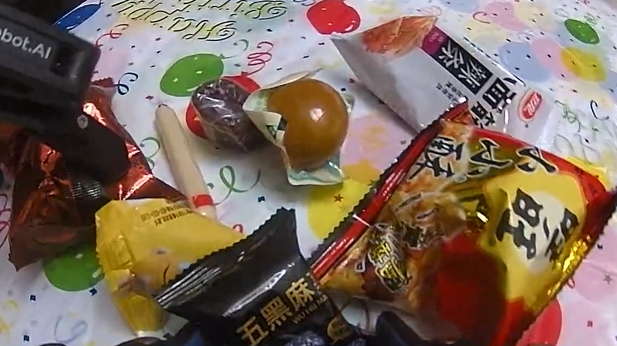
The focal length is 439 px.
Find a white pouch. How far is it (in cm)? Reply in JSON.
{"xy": [432, 73], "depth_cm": 20.6}
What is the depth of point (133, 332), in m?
0.165
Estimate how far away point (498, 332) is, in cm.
12.2
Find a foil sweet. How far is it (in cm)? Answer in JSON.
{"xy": [223, 114], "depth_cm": 19.5}
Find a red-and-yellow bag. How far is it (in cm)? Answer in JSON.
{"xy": [470, 231], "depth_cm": 13.2}
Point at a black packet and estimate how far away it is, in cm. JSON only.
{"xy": [277, 319], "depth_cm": 12.4}
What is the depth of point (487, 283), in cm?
12.7
